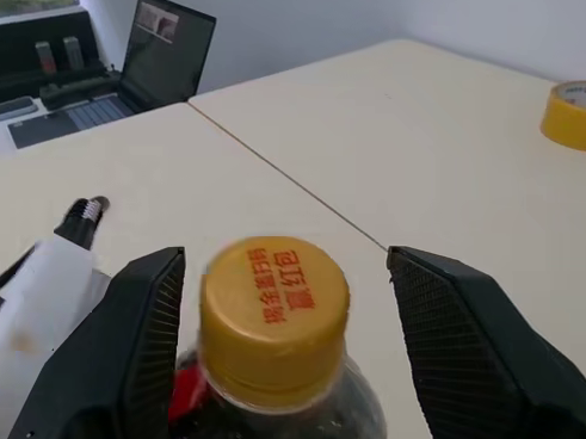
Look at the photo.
For a two-finger grasp, how wide is the yellow cap at column 275, row 300?
Around 0.025 m, I'd say.

What's the camera's distance to the yellow cap at column 275, row 300?
Close to 0.081 m.

